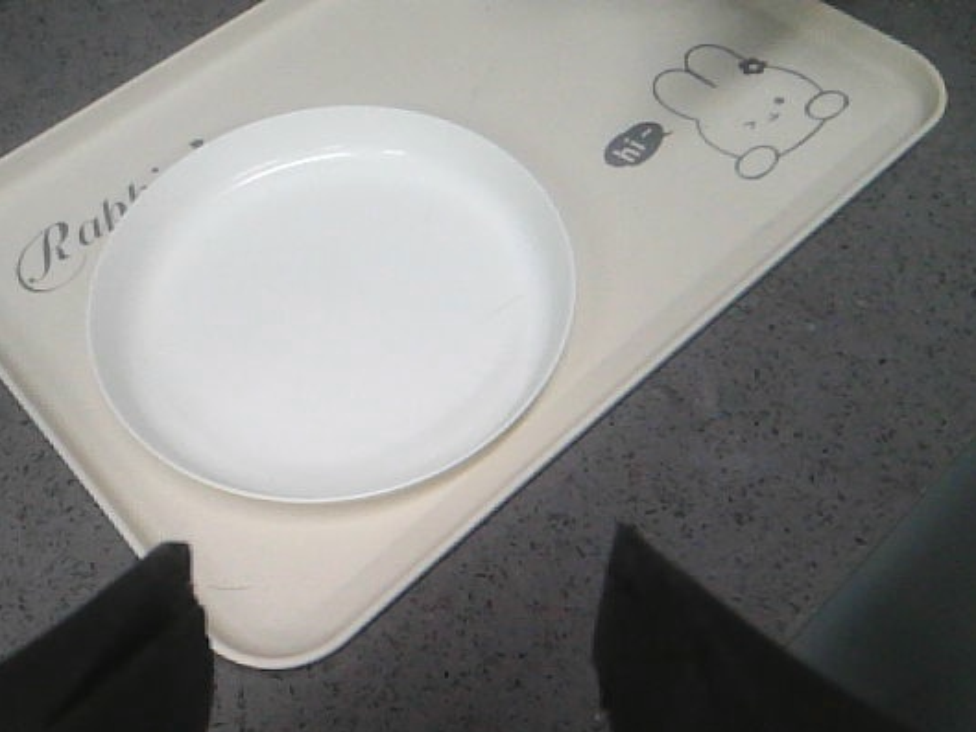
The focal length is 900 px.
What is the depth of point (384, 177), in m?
0.387
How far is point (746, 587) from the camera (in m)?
0.290
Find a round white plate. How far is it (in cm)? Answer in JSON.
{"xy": [333, 299], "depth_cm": 35.8}
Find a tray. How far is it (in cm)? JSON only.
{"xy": [690, 133], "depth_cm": 38.9}
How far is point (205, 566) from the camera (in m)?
0.307
